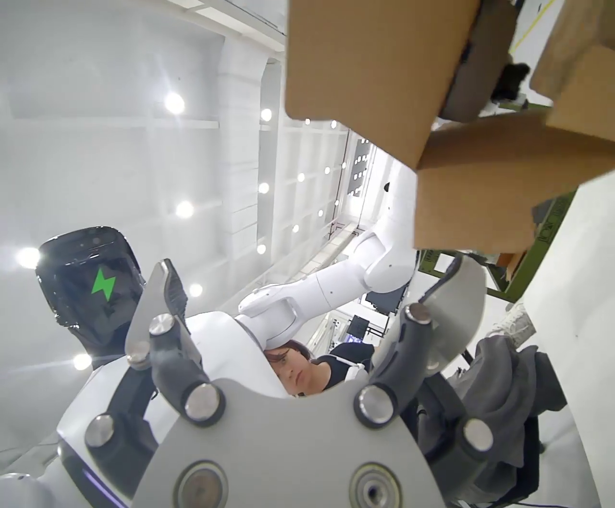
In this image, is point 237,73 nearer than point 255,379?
No

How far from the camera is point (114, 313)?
1.284 ft

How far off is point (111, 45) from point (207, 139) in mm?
1488

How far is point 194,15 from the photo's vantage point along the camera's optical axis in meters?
2.70

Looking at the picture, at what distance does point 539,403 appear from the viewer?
0.41 meters

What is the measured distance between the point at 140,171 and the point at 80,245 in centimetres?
327.4

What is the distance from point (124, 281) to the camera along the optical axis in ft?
1.38

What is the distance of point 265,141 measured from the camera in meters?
4.20

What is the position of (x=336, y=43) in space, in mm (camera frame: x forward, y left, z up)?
(68, -9, 61)

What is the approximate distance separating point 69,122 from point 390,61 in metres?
3.67

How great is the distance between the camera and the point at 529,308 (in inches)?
16.40

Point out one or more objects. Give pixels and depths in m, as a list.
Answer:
- carton [380, 78]: 0.077 m

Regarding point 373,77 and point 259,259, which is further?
point 259,259

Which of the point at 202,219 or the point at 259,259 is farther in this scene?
the point at 259,259

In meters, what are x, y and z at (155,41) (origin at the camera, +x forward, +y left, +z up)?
(2.632, 1.855, 2.441)

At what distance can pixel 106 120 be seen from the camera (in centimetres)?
254.4

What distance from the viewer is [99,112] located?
247.2 centimetres

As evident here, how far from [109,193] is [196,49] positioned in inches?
88.37
